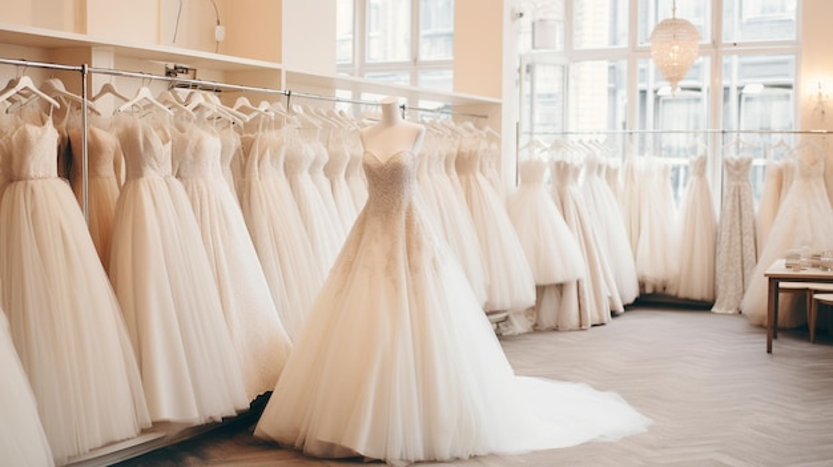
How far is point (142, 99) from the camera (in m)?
4.363
